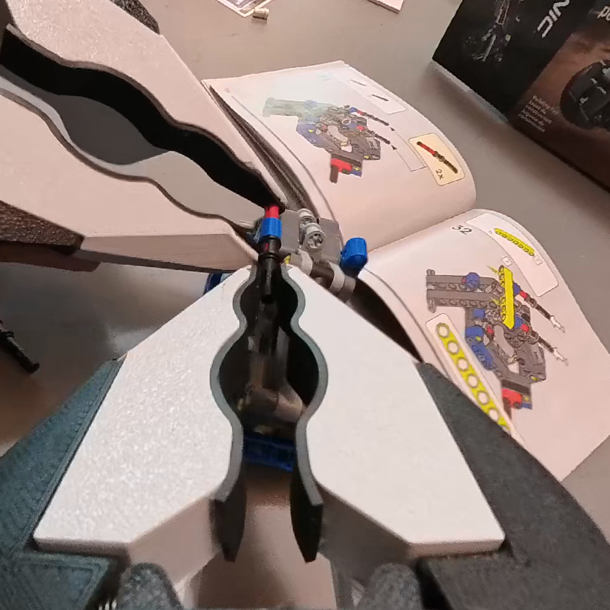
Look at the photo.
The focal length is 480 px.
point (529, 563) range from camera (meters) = 0.063
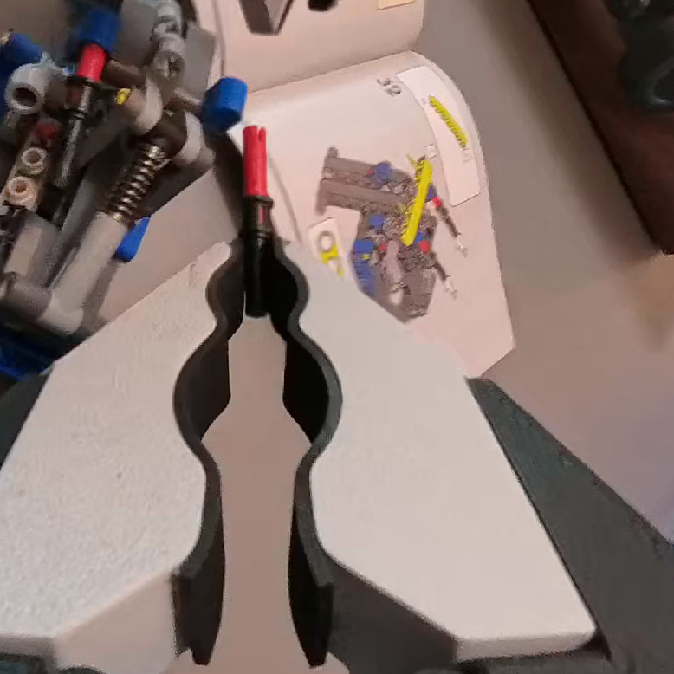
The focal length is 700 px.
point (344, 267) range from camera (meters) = 0.233
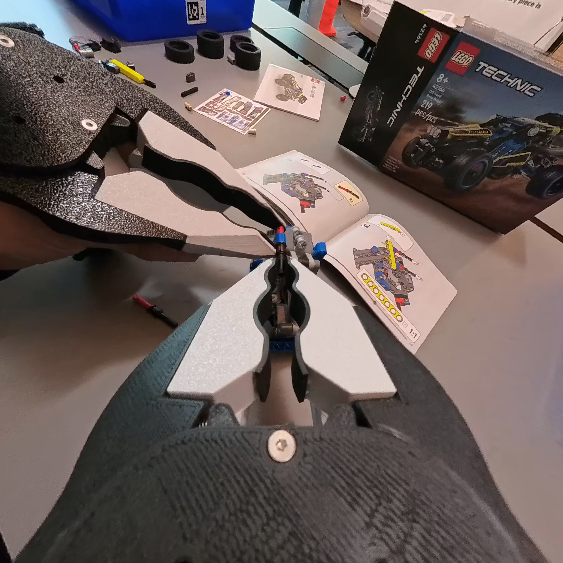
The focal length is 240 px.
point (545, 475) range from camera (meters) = 0.180
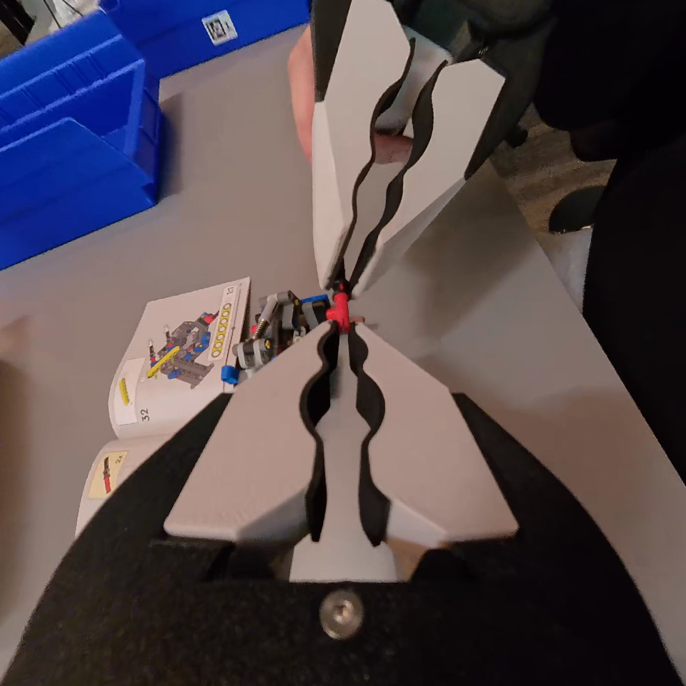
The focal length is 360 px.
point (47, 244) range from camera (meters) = 0.420
